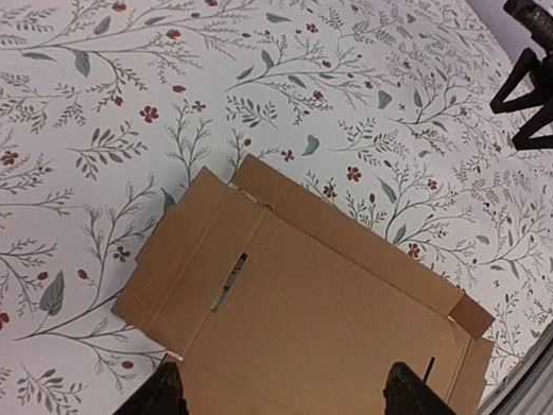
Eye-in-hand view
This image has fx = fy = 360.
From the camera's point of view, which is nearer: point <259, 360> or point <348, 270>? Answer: point <259, 360>
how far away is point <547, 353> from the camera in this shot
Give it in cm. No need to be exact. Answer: 36
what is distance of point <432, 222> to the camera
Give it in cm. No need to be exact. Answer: 36
